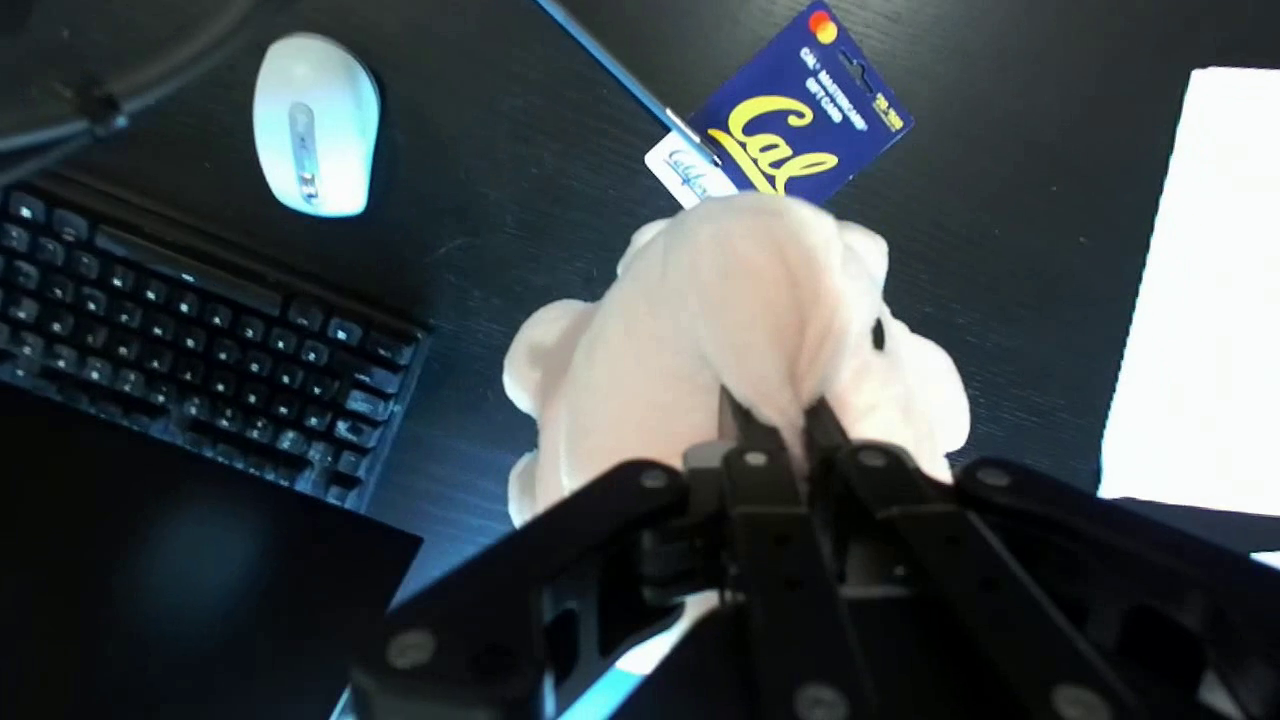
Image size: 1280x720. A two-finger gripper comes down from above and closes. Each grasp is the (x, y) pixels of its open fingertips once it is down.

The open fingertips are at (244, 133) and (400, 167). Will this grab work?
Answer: Yes

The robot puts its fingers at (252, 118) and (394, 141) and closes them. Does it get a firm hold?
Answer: Yes

